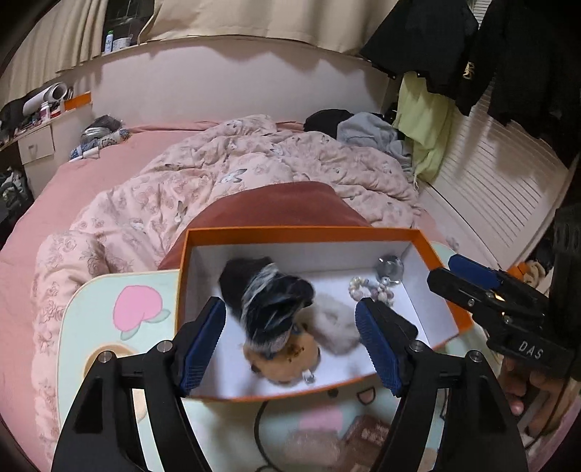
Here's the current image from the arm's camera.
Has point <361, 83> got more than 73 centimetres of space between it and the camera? yep
